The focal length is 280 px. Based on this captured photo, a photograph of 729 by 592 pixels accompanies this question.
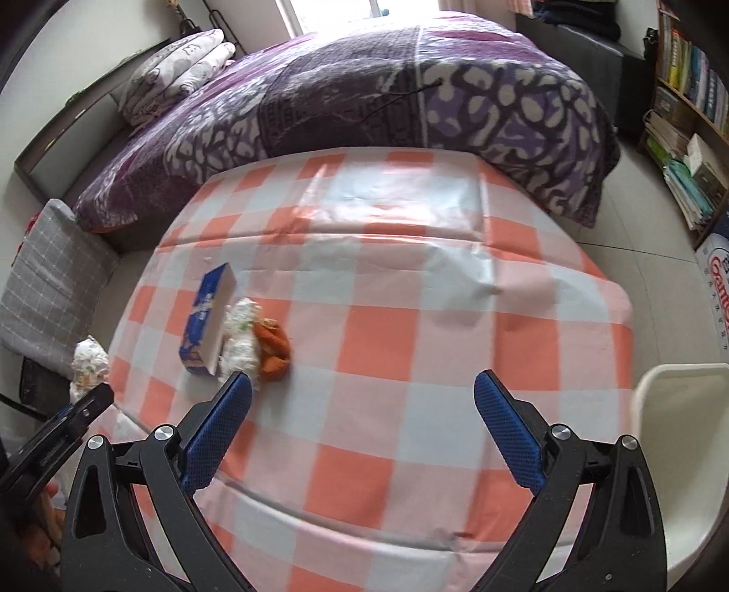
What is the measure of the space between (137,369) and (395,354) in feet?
1.034

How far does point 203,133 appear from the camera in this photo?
0.408 metres

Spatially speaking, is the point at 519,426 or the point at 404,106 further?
the point at 404,106

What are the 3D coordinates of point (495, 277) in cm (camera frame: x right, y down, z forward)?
(10.2, -1.6, 20.1)

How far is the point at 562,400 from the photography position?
152 millimetres

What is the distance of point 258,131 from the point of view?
38.3 centimetres

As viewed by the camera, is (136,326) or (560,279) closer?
(560,279)

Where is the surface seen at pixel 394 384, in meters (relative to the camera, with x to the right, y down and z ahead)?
(0.021, 0.061, 0.191)

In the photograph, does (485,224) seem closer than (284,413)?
No

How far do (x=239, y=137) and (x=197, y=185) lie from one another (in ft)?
0.585

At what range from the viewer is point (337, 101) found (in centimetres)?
33.0

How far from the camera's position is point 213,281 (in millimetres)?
243

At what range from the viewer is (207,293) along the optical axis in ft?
0.790

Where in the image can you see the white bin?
[675,410]

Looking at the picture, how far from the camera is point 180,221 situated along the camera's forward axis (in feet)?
1.230

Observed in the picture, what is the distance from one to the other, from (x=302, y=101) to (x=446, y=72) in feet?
0.701

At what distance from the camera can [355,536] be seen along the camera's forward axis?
0.142 m

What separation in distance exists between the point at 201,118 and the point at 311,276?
0.512 m
